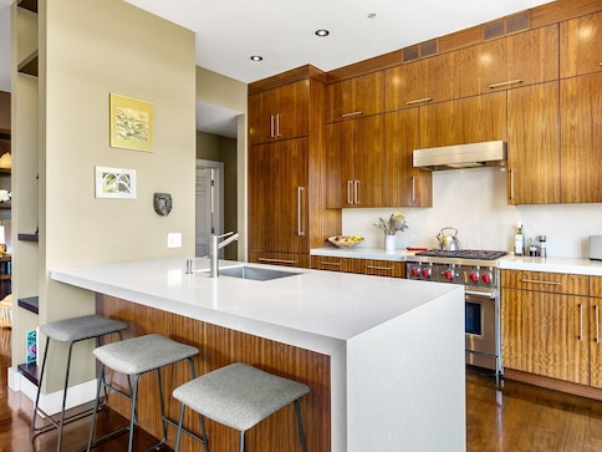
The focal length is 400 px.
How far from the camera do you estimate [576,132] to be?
2749mm

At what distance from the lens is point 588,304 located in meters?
2.50

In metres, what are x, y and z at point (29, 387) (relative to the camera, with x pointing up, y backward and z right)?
(-1.07, -2.77, -1.81)

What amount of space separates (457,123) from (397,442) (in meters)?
2.79

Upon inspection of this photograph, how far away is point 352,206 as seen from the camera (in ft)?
13.5

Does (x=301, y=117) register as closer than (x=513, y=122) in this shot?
No

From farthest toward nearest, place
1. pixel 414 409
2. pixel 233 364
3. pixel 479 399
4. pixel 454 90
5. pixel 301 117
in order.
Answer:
pixel 301 117 > pixel 454 90 > pixel 479 399 > pixel 233 364 > pixel 414 409

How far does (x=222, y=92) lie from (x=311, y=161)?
1.28 m

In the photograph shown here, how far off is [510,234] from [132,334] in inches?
117

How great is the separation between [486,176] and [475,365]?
1602 mm

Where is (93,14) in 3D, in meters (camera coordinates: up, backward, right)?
(1.41, -2.65, -1.37)

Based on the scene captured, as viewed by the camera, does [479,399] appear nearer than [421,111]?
Yes

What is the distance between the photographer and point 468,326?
3039 mm

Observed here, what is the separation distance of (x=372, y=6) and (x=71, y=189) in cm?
242

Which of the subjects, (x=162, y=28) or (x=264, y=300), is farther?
(x=162, y=28)

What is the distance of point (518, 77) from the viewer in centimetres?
299

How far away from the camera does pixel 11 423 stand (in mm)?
2415

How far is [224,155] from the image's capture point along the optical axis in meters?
6.19

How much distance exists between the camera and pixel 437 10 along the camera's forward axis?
9.43 feet

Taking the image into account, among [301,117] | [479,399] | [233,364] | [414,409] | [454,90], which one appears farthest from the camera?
[301,117]

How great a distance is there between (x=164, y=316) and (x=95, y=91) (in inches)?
63.3

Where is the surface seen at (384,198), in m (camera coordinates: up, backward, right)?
(0.27, -3.85, 0.83)

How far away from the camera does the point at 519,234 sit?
3193 mm
